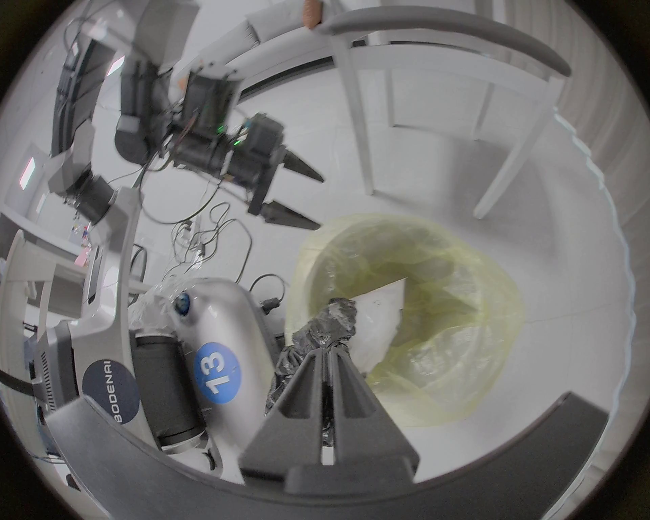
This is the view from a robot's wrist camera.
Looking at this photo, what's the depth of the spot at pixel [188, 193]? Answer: 38.4 inches
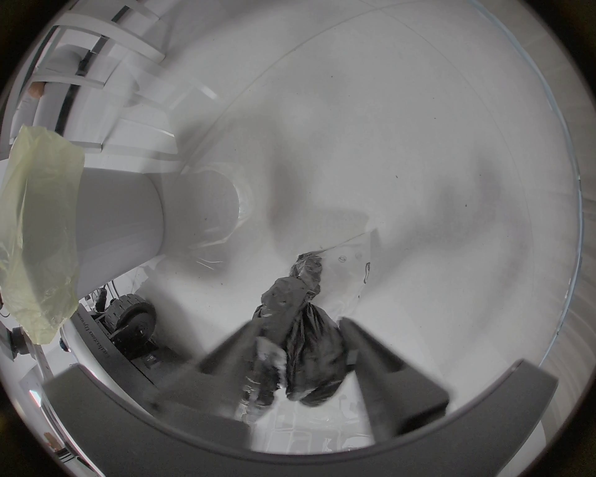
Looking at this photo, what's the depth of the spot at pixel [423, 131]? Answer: 5.5 inches
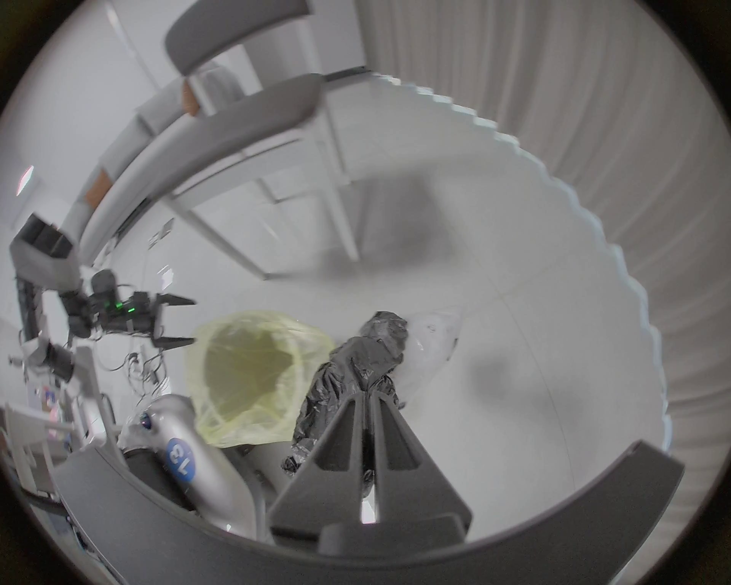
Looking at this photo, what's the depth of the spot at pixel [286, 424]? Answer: 10.2 inches
